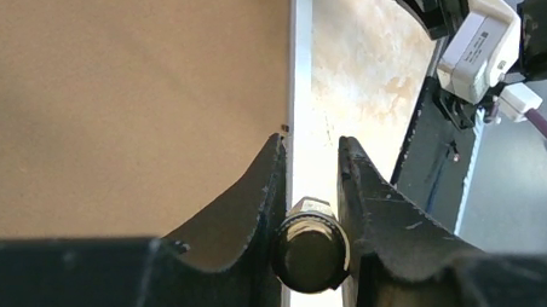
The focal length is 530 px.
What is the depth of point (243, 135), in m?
0.330
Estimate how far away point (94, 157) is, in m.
0.253
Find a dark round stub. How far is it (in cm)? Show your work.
Pixel: (311, 244)
Edges: (309, 215), (309, 293)
Size in pixels = 293 - 215 = 78 px
Physical size ~ 1.5 cm
Depth = focal length * physical size / size in pixels = 530 * 1.5 / 78 = 10.2 cm
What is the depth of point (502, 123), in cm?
69.0
